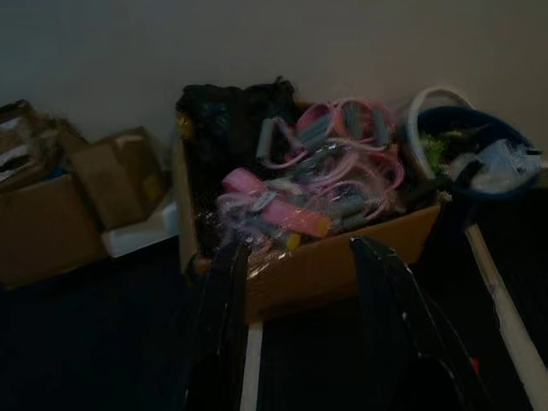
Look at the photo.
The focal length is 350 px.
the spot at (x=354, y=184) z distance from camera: 0.73 metres.
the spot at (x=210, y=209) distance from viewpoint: 0.76 metres.
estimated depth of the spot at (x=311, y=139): 0.76 metres.
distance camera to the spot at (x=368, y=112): 0.82 metres.
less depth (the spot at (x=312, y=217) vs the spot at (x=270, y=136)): The spot at (x=312, y=217).
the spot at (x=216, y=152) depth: 0.80 metres.
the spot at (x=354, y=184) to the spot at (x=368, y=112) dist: 0.20 metres.
